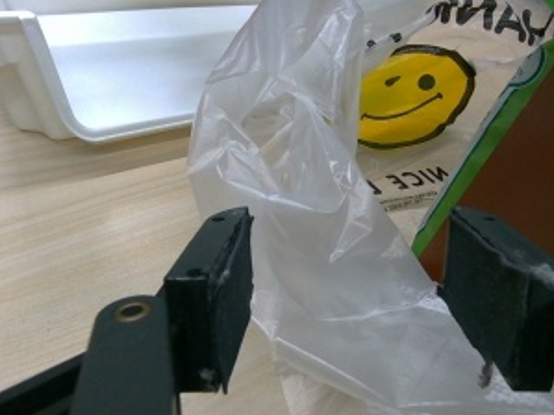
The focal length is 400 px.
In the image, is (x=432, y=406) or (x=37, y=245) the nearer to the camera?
(x=432, y=406)

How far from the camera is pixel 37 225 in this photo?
210 mm

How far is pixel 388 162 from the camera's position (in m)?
0.276

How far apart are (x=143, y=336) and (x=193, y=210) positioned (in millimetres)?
169

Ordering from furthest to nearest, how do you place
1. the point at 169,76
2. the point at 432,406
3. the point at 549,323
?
the point at 169,76 → the point at 432,406 → the point at 549,323

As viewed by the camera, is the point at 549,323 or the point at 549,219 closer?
the point at 549,323

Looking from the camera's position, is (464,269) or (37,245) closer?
(464,269)

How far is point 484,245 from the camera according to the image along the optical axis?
3.11 inches

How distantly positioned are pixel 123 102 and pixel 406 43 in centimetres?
19.2

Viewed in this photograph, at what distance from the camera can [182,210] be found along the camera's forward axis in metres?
0.228

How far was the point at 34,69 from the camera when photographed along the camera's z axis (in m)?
0.205

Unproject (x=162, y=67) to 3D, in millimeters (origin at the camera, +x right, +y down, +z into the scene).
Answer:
(-87, -107, 318)

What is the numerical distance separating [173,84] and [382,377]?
9.76 inches

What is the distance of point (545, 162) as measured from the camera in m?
0.120

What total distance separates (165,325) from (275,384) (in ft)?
0.393

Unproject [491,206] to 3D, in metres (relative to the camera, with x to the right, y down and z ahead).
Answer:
(0.082, 0.000, 0.145)

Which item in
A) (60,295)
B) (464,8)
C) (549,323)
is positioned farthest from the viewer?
(464,8)

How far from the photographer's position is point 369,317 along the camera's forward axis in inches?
6.12

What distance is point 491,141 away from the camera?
159mm

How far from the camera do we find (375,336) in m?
0.155

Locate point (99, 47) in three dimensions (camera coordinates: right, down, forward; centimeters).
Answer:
(-13.6, -12.4, 32.5)

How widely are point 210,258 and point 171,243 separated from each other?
14.2 cm

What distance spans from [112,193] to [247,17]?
25.6 cm
